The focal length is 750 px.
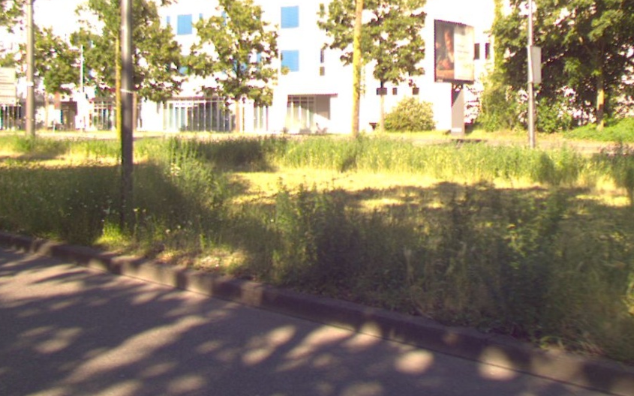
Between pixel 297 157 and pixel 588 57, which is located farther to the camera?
pixel 588 57

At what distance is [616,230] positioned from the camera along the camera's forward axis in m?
8.27

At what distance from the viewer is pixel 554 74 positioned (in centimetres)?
3306

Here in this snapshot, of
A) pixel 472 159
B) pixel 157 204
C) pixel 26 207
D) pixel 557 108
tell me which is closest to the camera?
pixel 157 204

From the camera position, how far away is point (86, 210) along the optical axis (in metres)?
8.35

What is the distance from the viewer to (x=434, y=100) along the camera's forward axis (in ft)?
175

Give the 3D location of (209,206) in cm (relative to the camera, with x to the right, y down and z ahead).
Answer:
(-117, 8, 835)

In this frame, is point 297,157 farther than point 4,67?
No

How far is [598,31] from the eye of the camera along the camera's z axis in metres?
25.7

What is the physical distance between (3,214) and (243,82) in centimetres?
3626

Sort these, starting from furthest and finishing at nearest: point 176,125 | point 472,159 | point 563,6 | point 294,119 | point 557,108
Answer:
point 176,125 > point 294,119 > point 557,108 > point 563,6 > point 472,159

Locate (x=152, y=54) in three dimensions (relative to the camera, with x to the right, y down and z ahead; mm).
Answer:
(-10717, -9148, 48494)

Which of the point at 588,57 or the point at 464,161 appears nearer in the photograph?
the point at 464,161

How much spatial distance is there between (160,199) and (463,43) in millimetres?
29201

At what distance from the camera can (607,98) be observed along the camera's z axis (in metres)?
31.6

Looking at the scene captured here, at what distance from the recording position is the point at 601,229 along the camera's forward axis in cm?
835

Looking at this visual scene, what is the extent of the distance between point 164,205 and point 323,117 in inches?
2034

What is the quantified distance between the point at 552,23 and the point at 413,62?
28.5 feet

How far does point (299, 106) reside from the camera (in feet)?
192

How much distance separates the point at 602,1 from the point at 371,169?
55.1 feet

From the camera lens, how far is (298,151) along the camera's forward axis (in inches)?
705

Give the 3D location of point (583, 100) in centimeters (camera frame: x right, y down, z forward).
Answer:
(1179, -415, 3251)

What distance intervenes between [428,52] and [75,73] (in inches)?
1669
